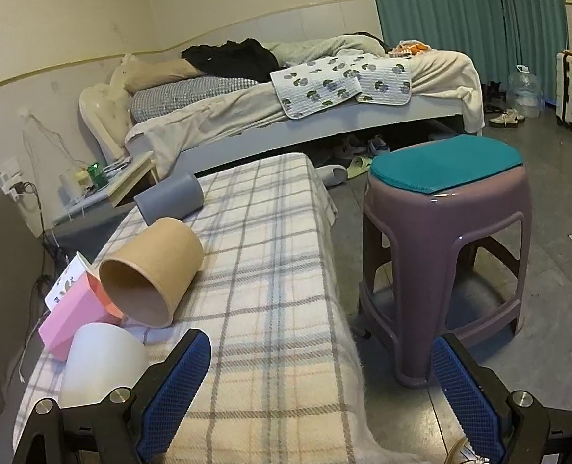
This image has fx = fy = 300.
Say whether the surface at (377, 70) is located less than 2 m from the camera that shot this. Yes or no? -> yes
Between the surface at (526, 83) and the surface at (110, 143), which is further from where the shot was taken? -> The surface at (526, 83) sits farther back.
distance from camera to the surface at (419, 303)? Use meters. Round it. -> 0.5 m.
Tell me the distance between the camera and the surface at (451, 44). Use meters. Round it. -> Looks like 2.3 m.
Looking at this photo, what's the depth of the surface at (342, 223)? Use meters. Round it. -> Looks like 1.3 m.
